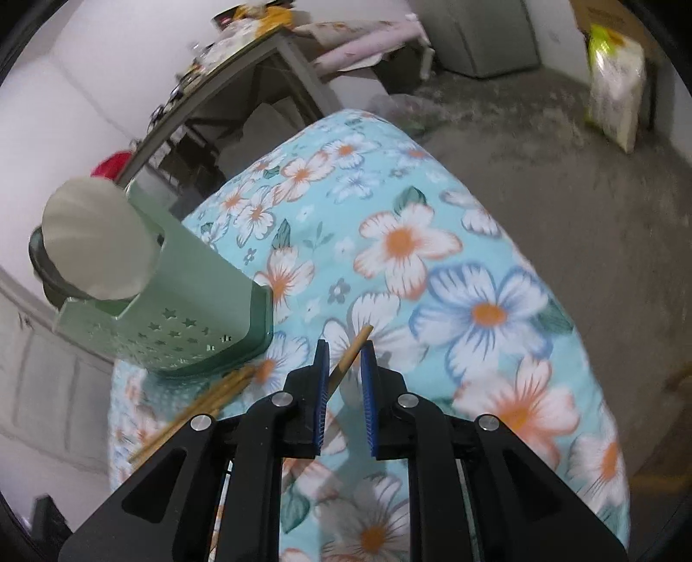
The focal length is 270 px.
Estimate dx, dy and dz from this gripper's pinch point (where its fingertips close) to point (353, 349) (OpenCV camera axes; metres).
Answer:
(0.005, -0.002, 0.010)

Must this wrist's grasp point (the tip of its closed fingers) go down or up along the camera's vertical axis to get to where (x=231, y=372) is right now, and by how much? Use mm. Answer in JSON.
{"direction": "down", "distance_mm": 30}

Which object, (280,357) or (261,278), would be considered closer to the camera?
(280,357)

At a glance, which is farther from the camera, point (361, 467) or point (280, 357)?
point (280, 357)

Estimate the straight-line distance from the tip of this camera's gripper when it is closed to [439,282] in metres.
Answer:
0.066

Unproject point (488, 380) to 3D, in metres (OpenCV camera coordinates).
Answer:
(0.068, 0.044, 0.105)

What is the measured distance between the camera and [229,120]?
4.856 feet

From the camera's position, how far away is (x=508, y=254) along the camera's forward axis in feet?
0.431

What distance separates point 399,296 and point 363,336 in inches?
1.20

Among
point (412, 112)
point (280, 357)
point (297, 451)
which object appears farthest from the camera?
point (412, 112)

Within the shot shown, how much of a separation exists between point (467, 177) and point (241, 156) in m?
1.070

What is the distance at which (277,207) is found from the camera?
247 mm

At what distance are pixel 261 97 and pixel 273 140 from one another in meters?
0.527

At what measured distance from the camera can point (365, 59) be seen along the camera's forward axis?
1.173m

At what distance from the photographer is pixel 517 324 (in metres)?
0.110

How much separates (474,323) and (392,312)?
0.046 m

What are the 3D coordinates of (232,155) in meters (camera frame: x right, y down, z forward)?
(-0.563, -0.662, 1.153)

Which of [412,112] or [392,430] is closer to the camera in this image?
[392,430]

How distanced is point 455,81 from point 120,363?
2.097m

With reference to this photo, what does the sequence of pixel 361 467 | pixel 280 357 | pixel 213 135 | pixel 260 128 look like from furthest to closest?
pixel 213 135 > pixel 260 128 > pixel 280 357 > pixel 361 467

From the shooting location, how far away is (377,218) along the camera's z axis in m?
0.182

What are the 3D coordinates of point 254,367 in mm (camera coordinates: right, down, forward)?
(-64, 59, 179)

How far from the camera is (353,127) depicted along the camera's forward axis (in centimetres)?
28.4

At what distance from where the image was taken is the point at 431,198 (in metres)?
0.176

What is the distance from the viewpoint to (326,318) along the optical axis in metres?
0.168

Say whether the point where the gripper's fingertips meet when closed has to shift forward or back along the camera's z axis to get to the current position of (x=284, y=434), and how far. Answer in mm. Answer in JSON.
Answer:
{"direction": "back", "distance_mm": 62}

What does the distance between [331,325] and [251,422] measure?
0.102 meters
